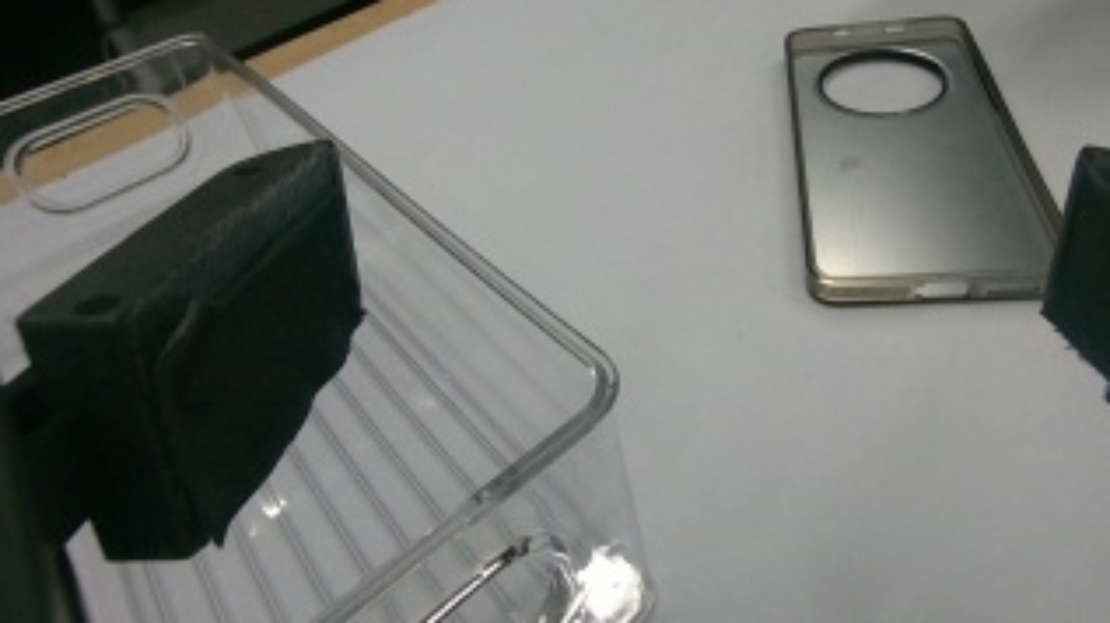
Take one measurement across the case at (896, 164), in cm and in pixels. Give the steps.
Actual span: about 8.1 cm
Endpoints: (799, 173), (1026, 154)
Apparent span = sqrt((1026 - 799)^2 + (173 - 154)^2) = 228 px
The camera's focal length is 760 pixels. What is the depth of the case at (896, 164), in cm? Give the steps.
Depth = focal length * actual span / apparent span = 760 * 8.1 / 228 = 27.0 cm
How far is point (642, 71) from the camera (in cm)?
36.8
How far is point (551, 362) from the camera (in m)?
0.151
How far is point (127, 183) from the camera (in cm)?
26.9
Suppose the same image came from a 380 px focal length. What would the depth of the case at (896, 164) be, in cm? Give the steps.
Depth = focal length * actual span / apparent span = 380 * 8.1 / 228 = 13.5 cm
